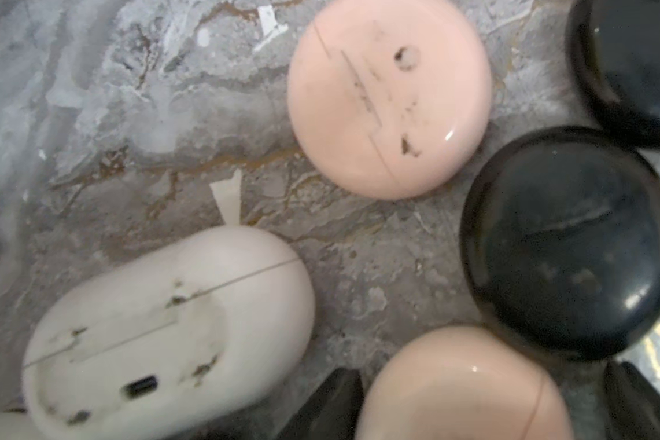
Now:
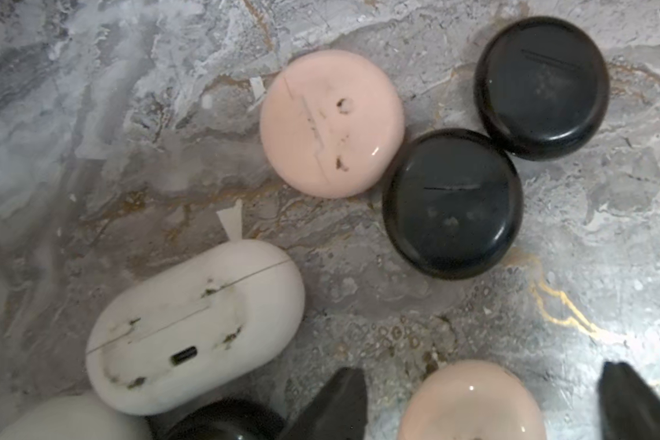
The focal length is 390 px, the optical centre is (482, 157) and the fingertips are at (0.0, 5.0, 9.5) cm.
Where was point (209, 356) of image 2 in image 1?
[174, 392]
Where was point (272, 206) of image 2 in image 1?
[280, 181]
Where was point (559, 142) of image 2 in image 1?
out of view
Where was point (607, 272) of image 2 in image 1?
out of view
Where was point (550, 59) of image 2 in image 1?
out of view
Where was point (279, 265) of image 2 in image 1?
[278, 267]
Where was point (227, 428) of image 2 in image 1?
out of view
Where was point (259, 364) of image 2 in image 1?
[243, 405]
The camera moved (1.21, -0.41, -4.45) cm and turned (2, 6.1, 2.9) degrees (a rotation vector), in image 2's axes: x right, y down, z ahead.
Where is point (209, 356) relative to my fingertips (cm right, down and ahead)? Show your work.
In image 1: (174, 392)
Lens distortion: small
Corrected for the turn = (174, 392) rotated by (-2, -6.1, -2.9) degrees = (106, 454)
Shift in x = 106 - 209 = -103 px
Pixels from centre = 106 - 482 = -376 px
Depth = (focal length * move right - pixels from centre * move ahead) / shift = (390 * 1.21 - (-376) * (-4.45)) / (-103) = (471.9 - 1673.2) / (-103) = -1201.3 / (-103) = 11.7 cm
Right of the camera: about -8.2 cm
Down from the camera: about 5.6 cm
Offset = (right, down, depth) - fingertips = (-8.2, 5.6, 11.7) - (0.0, 5.0, 9.5) = (-8.2, 0.6, 2.2) cm
Is that point where the fingertips would close? no
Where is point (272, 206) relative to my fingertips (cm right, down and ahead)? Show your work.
In image 1: (280, 181)
Lens distortion: small
Corrected for the turn = (280, 181) rotated by (-2, -6.1, -2.9) degrees = (225, 209)
Shift in x = 225 - 272 = -47 px
Pixels from centre = 225 - 482 = -257 px
Depth = (focal length * move right - pixels from centre * move ahead) / shift = (390 * 1.21 - (-257) * (-4.45)) / (-47) = (471.9 - 1143.65) / (-47) = -671.75 / (-47) = 14.3 cm
Right of the camera = (x - centre x) * depth / focal length = (272 - 482) * 14.3 / 390 = -7.7 cm
Down from the camera = (y - centre y) * depth / focal length = (206 - 157) * 14.3 / 390 = 1.8 cm
Offset = (right, down, depth) - fingertips = (-7.7, 1.8, 14.3) - (0.0, 5.0, 9.5) = (-7.7, -3.2, 4.8) cm
Is that point where the fingertips would close? no
